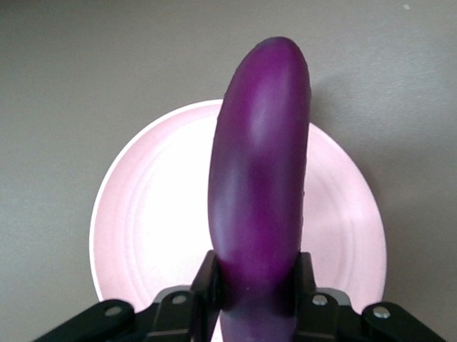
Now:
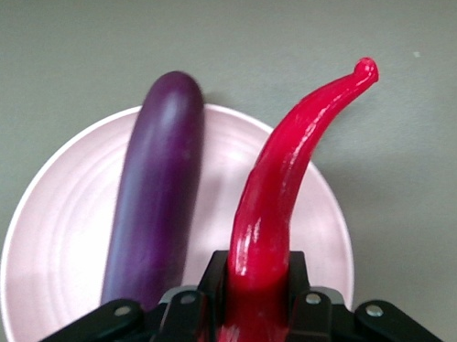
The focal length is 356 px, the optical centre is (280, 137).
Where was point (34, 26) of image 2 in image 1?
[71, 72]
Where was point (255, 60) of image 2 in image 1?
hidden
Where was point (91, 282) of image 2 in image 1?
[164, 273]
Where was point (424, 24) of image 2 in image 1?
out of view
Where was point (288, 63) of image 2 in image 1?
hidden
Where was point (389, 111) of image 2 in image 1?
[392, 67]
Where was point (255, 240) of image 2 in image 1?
moved
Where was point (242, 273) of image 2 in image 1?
moved
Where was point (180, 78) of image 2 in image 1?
moved
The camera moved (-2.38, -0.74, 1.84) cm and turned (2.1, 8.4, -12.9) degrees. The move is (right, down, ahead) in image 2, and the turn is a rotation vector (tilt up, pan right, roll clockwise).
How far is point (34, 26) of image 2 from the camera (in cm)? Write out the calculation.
In image 1: (71, 72)
Lens distortion: small
With the camera's turn undone = (71, 72) rotated by (-2.1, -8.4, 12.9) degrees = (18, 24)
Shift in x = 18 - 34 = -16 px
Pixels from centre = 18 - 280 = -262 px
Depth = (focal length * move right - pixels from centre * move ahead) / shift = (356 * (-2.38) - (-262) * 1.84) / (-16) = (-847.28 - (-482.08)) / (-16) = -365.2 / (-16) = 22.8 cm
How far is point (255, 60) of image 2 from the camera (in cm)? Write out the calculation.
In image 1: hidden, so can't triangulate
Depth: about 23.1 cm
